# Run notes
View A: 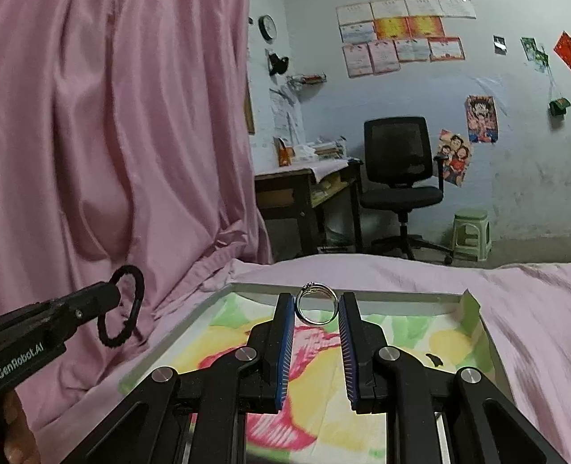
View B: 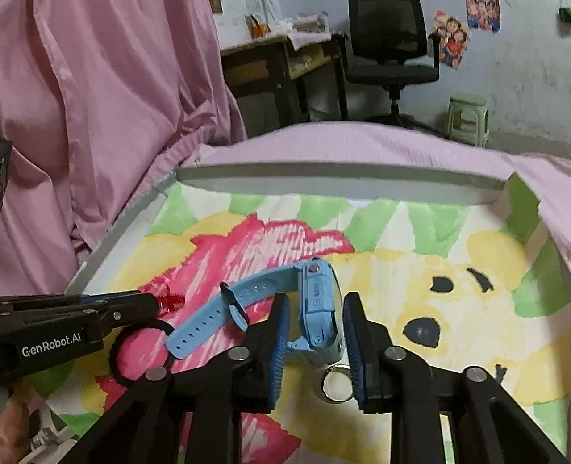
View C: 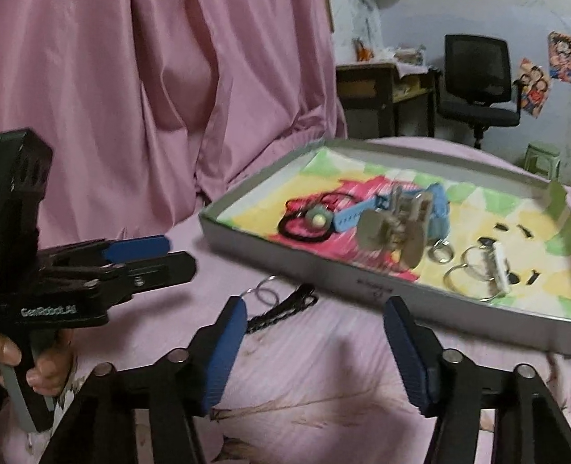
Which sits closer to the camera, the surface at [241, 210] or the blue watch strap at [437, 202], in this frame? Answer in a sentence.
That's the blue watch strap at [437, 202].
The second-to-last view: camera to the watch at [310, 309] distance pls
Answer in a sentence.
I'd say 11.8 cm.
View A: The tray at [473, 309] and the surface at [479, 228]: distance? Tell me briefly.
Roughly 160.6 cm in a straight line.
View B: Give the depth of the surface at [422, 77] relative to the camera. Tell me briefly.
Roughly 108.1 cm.
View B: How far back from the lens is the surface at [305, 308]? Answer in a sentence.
The depth is 12.0 cm.
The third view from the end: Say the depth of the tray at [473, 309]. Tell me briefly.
26.4 cm from the camera.
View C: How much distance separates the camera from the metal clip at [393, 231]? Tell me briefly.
About 17.1 cm.
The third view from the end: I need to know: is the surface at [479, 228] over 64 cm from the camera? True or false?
True
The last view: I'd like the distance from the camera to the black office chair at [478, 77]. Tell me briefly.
Somewhere near 120.0 cm.
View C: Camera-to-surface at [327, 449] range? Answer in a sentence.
Its depth is about 9.4 cm.
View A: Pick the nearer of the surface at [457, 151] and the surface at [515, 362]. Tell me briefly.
Going with the surface at [515, 362].
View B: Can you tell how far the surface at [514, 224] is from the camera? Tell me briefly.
16.8 cm.
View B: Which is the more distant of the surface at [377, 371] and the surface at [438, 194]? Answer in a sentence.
The surface at [438, 194] is the more distant one.
